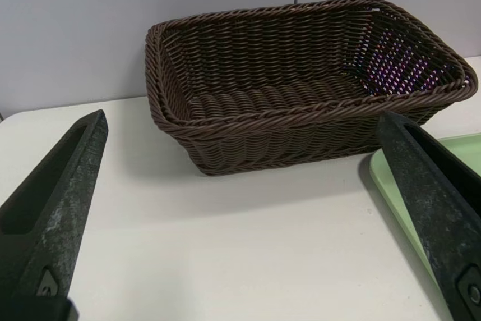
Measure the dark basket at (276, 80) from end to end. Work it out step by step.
Physical size ≈ 29.4 cm
Edge pixels: (149, 102), (465, 62)
Size in pixels = √((465 − 149)² + (102 − 62)²) = 319 px
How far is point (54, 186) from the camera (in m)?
0.085
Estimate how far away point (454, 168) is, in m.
0.091
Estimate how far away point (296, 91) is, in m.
0.468
